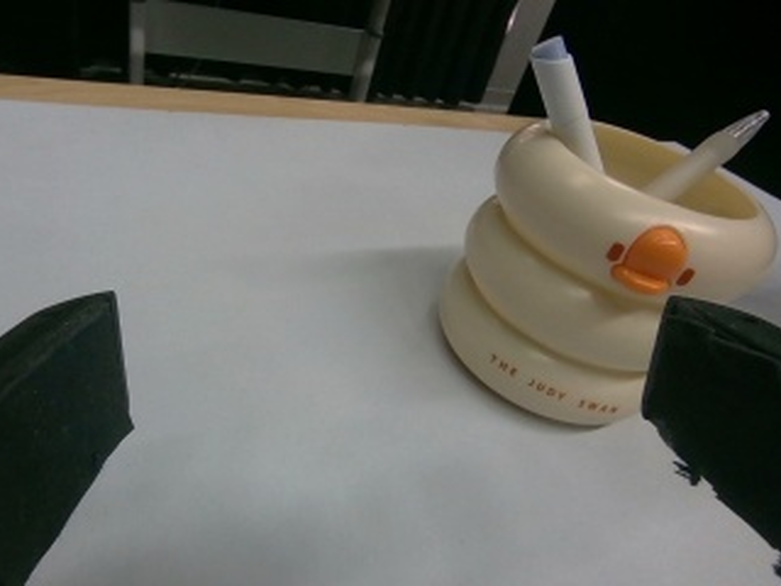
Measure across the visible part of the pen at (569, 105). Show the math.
Real span: about 1.3 cm
Edge pixels: (548, 112), (585, 101)
Apparent span = sqrt((585 - 548)^2 + (112 - 101)^2) = 39 px
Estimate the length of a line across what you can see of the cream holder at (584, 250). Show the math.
Real span: about 12.7 cm
Edge pixels: (534, 412), (666, 147)
Apparent span = sqrt((666 - 534)^2 + (412 - 147)^2) = 296 px
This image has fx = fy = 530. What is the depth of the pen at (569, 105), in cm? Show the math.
Distance from the camera = focal length * real span / apparent span = 530 * 1.3 / 39 = 17.7 cm
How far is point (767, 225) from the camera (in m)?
0.179
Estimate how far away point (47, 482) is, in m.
0.066
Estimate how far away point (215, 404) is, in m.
0.190
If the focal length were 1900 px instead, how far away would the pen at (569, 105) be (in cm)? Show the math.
Distance from the camera = focal length * real span / apparent span = 1900 * 1.3 / 39 = 63.3 cm
